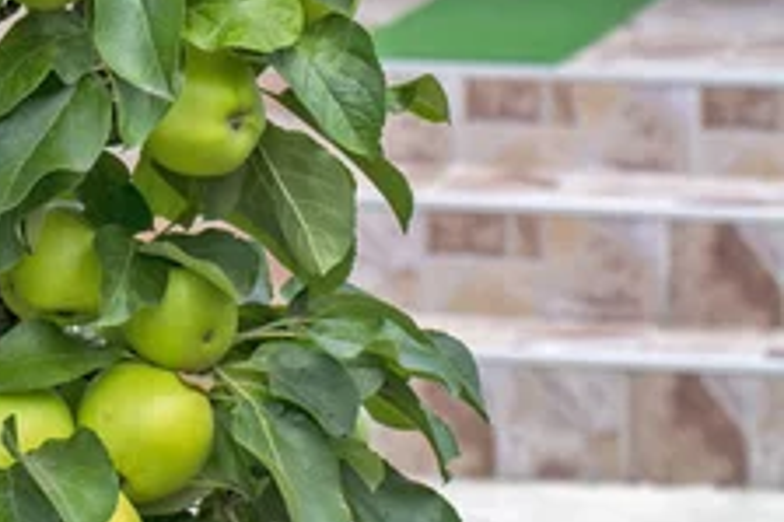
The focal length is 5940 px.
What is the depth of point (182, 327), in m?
3.047
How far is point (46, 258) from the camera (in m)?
3.056
